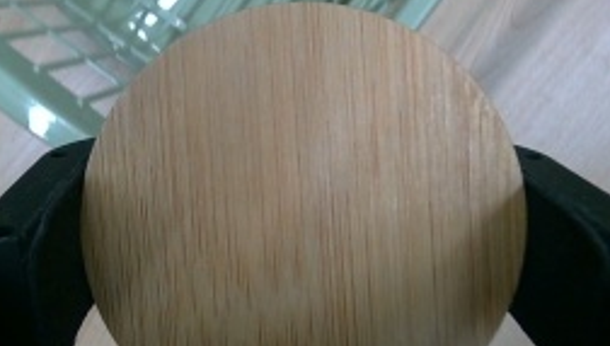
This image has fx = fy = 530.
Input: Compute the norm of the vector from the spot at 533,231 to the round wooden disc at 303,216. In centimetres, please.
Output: 3.4
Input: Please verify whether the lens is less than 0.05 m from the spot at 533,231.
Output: nope
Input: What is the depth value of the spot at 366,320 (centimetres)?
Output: 7.4
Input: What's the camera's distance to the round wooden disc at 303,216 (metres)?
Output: 0.072
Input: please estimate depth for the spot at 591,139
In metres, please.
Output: 0.349
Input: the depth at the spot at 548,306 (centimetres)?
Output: 8.0
